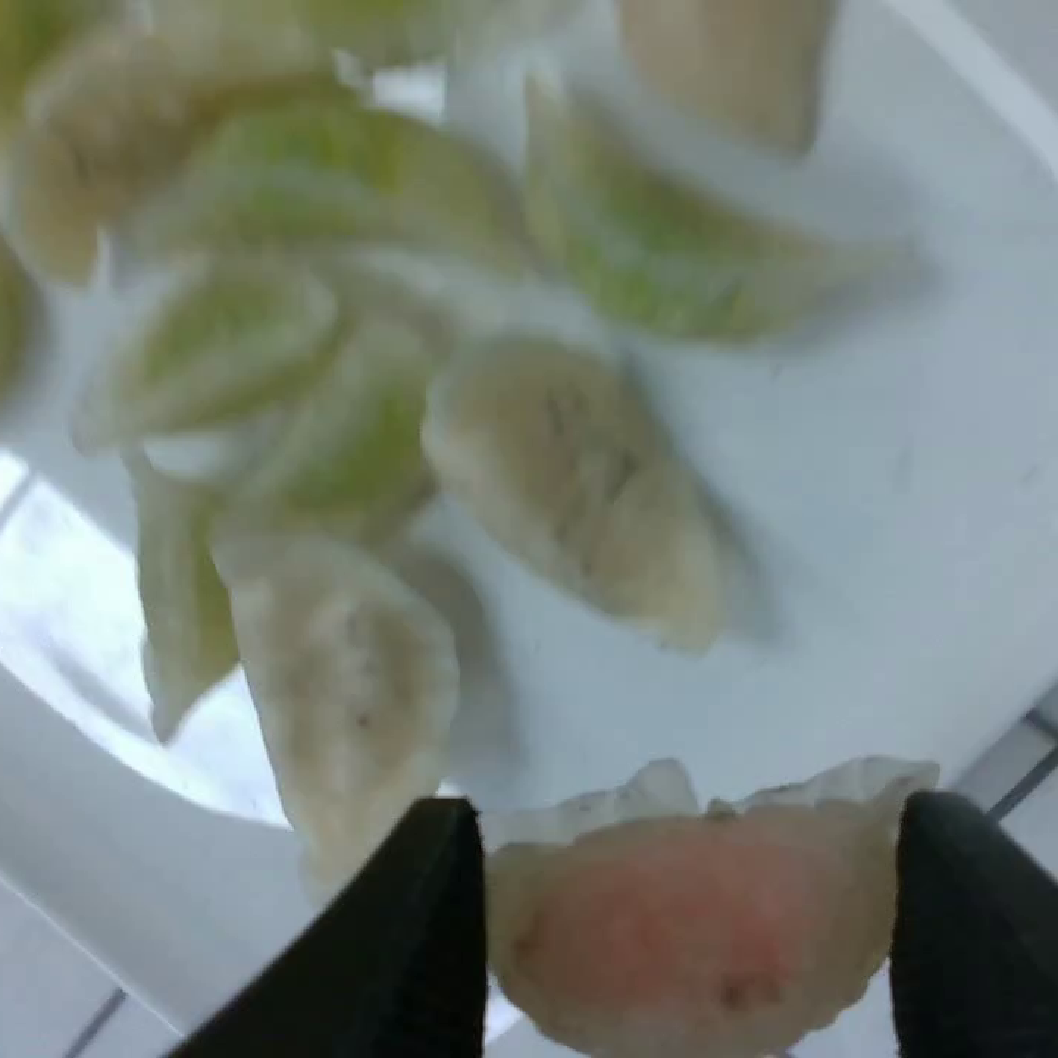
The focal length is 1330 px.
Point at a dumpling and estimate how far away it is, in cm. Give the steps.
Pixel: (551, 457)
Edge pixels: (457, 360), (723, 617)
Apparent size = √((723 - 457)² + (617 - 360)²) = 370 px
Real size ≈ 6.0 cm
Distance from the camera = focal length · real size / apparent size = 1330 · 6.0 / 370 = 21.6 cm
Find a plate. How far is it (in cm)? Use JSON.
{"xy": [970, 457], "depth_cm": 20.8}
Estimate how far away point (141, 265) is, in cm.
22.8
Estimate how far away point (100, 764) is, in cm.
26.0
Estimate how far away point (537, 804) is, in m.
0.241
